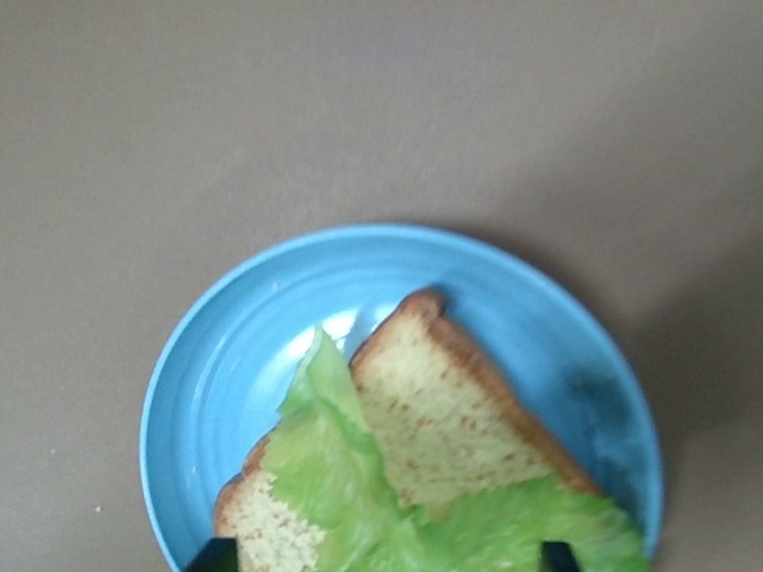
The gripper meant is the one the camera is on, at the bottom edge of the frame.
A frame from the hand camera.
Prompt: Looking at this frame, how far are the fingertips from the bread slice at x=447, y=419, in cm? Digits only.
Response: 7

